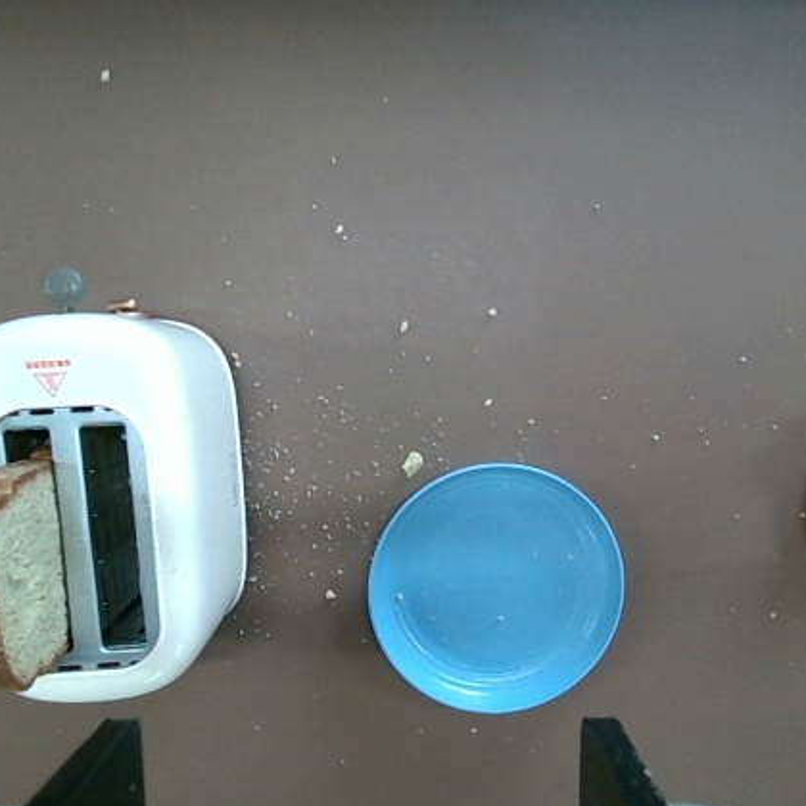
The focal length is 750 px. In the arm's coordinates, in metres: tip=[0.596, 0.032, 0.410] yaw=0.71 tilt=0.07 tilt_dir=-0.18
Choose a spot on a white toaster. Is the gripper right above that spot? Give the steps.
White toaster: at (183, 428)
Where the gripper would land: (376, 459)
Gap right in the image: about -0.107 m
Gap up in the image: about 0.043 m
Image right, in the arm's axes = (cos(yaw), sin(yaw)) = (cos(0.71), sin(0.71)) = (0.758, 0.652)
Image up, in the arm's axes = (-sin(yaw), cos(yaw)) = (-0.652, 0.758)
Move = gap right * image right + gap up * image up = -0.107 * (0.758, 0.652) + 0.043 * (-0.652, 0.758) = (-0.109, -0.037) m
Goal = tip + move = (0.596, 0.032) + (-0.109, -0.037) = (0.487, -0.005) m
Length of the move = sqrt((-0.109)^2 + (-0.037)^2) = 0.115 m
Lined up (within 0.02 m)? 0.115 >= 0.02, so no
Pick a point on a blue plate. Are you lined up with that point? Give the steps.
Blue plate: at (497, 586)
Where the gripper would land: (376, 459)
Gap right in the image: about 0.093 m
Gap up in the image: about -0.101 m
Image right, in the arm's axes = (cos(yaw), sin(yaw)) = (cos(0.71), sin(0.71)) = (0.758, 0.652)
Image up, in the arm's axes = (-sin(yaw), cos(yaw)) = (-0.652, 0.758)
Move = gap right * image right + gap up * image up = 0.093 * (0.758, 0.652) + (-0.101) * (-0.652, 0.758) = (0.136, -0.016) m
Goal = tip + move = (0.596, 0.032) + (0.136, -0.016) = (0.732, 0.016) m
Length of the move = sqrt(0.136^2 + (-0.016)^2) = 0.137 m
Lined up (within 0.02 m)? 0.137 >= 0.02, so no
